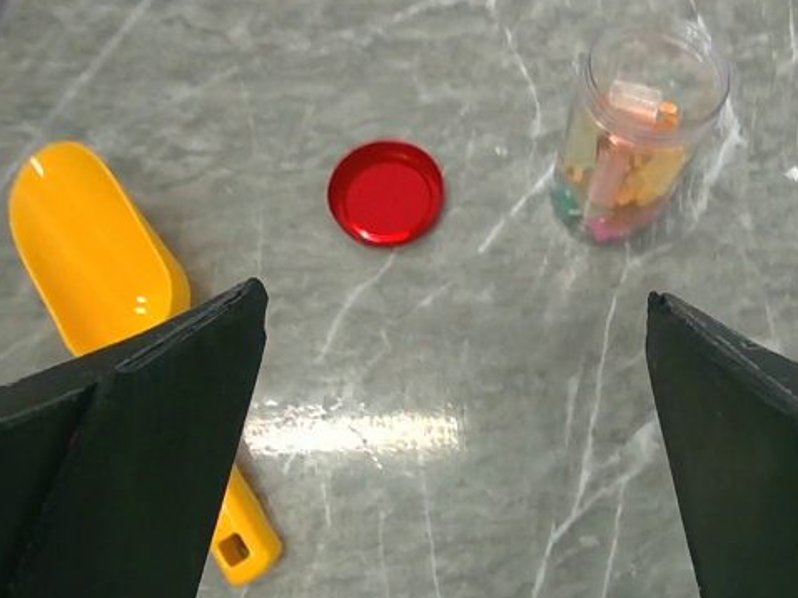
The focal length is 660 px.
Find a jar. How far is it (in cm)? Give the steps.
Pixel: (653, 84)
Opposite edges: (575, 98), (692, 159)
Apparent size = sqrt((692 - 575)^2 + (159 - 98)^2) = 132 px
Physical size: about 6.3 cm
Distance = focal length * physical size / apparent size = 660 * 6.3 / 132 = 31.5 cm
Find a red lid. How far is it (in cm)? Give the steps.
Pixel: (386, 187)
Opposite edges: (328, 192), (443, 192)
Apparent size = 443 - 328 = 115 px
Physical size: about 6.5 cm
Distance = focal length * physical size / apparent size = 660 * 6.5 / 115 = 37.3 cm
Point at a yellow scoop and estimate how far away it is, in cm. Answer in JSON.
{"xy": [107, 279], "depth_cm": 30.9}
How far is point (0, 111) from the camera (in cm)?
39.4
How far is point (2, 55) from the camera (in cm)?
41.1
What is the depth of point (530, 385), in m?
0.337
